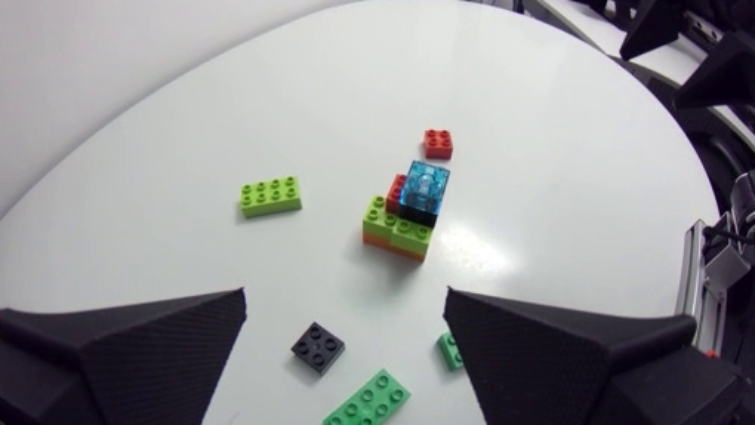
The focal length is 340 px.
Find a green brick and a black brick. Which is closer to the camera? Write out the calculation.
Green brick: at (366, 407), depth ~ 22.0 cm
Black brick: at (317, 345), depth ~ 25.2 cm
Comparison: 22.0 < 25.2
Closer: green brick
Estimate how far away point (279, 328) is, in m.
0.281
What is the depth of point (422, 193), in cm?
24.4
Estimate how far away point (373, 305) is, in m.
0.290
